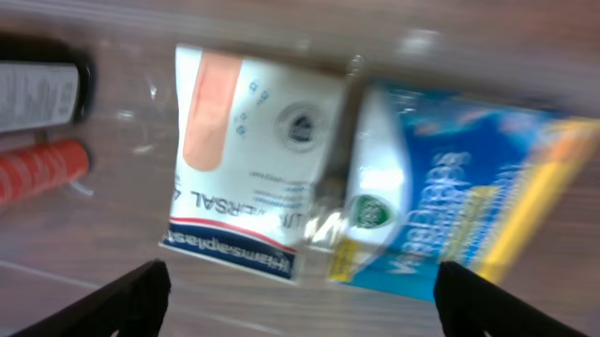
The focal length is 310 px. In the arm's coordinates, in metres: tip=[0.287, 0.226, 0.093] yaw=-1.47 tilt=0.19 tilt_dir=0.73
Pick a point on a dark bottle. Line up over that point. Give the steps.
Dark bottle: pixel (47, 69)
Spot straight below the gripper: (309, 210)
Error right in the picture ≈ -0.142 m
Error up in the picture ≈ 0.066 m
Picture right, in the arm's axes = (cos(yaw), sin(yaw)) = (cos(-1.47), sin(-1.47)) = (0.101, -0.995)
Picture up, in the arm's axes = (-sin(yaw), cos(yaw)) = (0.995, 0.101)
Move = error right × picture right + error up × picture up = -0.142 × (0.101, -0.995) + 0.066 × (0.995, 0.101) = (0.051, 0.148) m
Target = tip + move = (0.287, 0.226) + (0.051, 0.148) = (0.338, 0.374) m
Length of the move = √(0.051² + 0.148²) = 0.157 m
Lined up to begin with (within 0.02 m)? 0.157 ≥ 0.02, so no
